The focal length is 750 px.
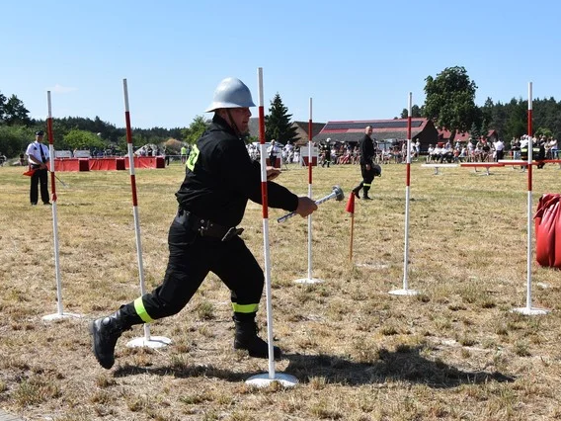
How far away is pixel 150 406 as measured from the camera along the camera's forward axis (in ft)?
16.2

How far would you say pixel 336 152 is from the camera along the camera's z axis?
54.6 metres

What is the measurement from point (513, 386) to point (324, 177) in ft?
97.0

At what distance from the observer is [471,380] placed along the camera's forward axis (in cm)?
528

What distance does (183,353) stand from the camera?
6242 mm

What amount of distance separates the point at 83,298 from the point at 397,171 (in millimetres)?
31678

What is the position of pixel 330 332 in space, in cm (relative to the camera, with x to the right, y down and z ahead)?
(46, 113, 685)

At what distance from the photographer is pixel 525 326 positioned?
680cm

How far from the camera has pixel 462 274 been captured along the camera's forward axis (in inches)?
376

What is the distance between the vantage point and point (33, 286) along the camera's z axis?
30.7ft

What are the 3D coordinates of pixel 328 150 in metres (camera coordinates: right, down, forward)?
(3.32, -4.10, 51.56)

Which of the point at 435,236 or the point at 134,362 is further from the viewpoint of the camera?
the point at 435,236

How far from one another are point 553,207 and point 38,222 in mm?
10970

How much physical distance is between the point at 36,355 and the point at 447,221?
10718 mm

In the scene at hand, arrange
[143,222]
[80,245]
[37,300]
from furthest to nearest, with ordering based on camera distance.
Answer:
1. [143,222]
2. [80,245]
3. [37,300]

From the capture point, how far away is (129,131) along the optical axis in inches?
254

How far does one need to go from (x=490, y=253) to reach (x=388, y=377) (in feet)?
20.6

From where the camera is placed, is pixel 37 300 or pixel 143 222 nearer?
pixel 37 300

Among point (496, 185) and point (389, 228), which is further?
point (496, 185)

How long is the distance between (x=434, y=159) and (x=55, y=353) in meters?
47.2

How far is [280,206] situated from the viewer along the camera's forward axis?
5466mm

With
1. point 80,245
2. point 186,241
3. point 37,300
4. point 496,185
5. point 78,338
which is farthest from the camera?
point 496,185

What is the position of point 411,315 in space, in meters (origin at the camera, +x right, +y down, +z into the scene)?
(1.31, 1.05, 7.40)
